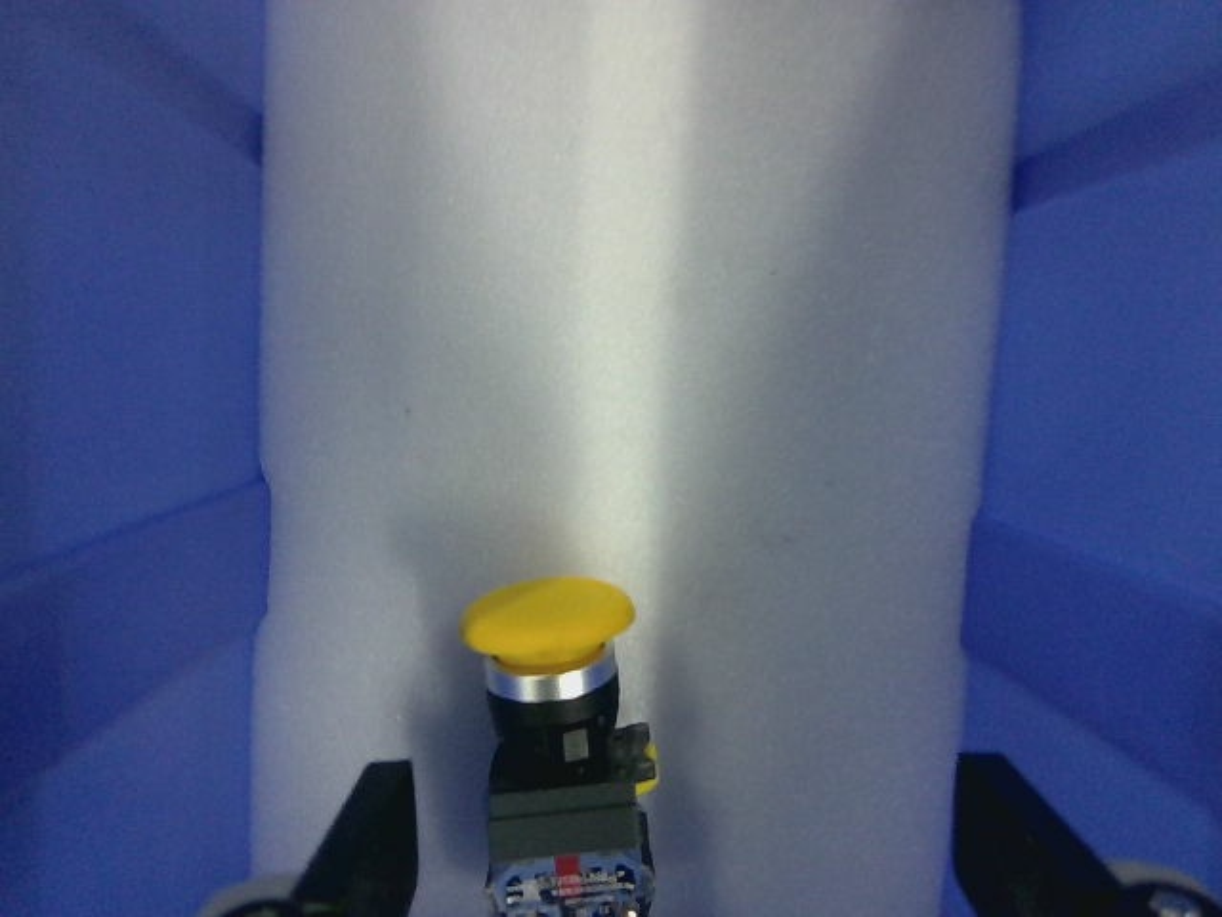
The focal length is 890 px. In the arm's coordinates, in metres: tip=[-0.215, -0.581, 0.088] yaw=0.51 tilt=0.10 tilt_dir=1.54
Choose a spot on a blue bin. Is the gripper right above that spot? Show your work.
Blue bin: pixel (134, 495)
Where the gripper would land: (651, 687)
Gap right in the picture ≈ -0.092 m
Gap up in the picture ≈ 0.054 m
Picture right, in the arm's axes = (cos(yaw), sin(yaw)) = (cos(0.51), sin(0.51)) = (0.873, 0.488)
Picture up, in the arm's axes = (-sin(yaw), cos(yaw)) = (-0.488, 0.873)
Move = gap right × picture right + gap up × picture up = -0.092 × (0.873, 0.488) + 0.054 × (-0.488, 0.873) = (-0.107, 0.002) m
New position = tip + move = (-0.215, -0.581) + (-0.107, 0.002) = (-0.322, -0.579) m
Length of the move = √((-0.107)² + 0.002²) = 0.107 m
Lined up (within 0.02 m)? 0.107 ≥ 0.02, so no
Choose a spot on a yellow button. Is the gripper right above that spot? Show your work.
Yellow button: pixel (541, 625)
Where the gripper would land: (651, 687)
Gap right in the picture ≈ -0.026 m
Gap up in the picture ≈ 0.021 m
Picture right, in the arm's axes = (cos(yaw), sin(yaw)) = (cos(0.51), sin(0.51)) = (0.873, 0.488)
Picture up, in the arm's axes = (-sin(yaw), cos(yaw)) = (-0.488, 0.873)
Move = gap right × picture right + gap up × picture up = -0.026 × (0.873, 0.488) + 0.021 × (-0.488, 0.873) = (-0.033, 0.006) m
New position = tip + move = (-0.215, -0.581) + (-0.033, 0.006) = (-0.248, -0.575) m
Length of the move = √((-0.033)² + 0.006²) = 0.034 m
Lined up (within 0.02 m)? 0.034 ≥ 0.02, so no
